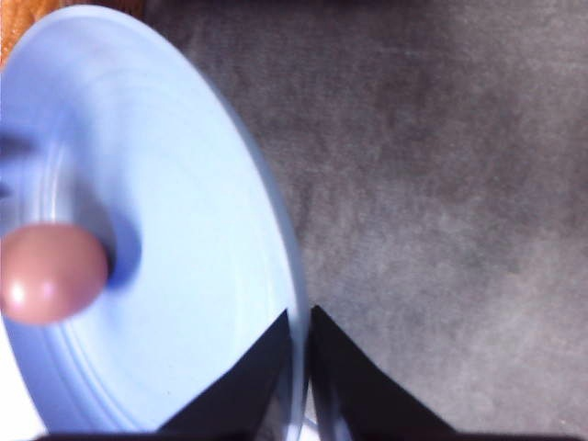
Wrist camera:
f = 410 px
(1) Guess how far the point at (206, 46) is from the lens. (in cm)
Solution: around 24.7 centimetres
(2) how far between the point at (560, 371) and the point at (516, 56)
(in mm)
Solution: around 117 millimetres
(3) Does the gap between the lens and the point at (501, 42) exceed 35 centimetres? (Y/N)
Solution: N
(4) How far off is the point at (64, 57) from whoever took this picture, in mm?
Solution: around 150 millimetres
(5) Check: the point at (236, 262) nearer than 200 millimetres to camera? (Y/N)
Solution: Y
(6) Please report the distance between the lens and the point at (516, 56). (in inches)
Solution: around 6.0 inches
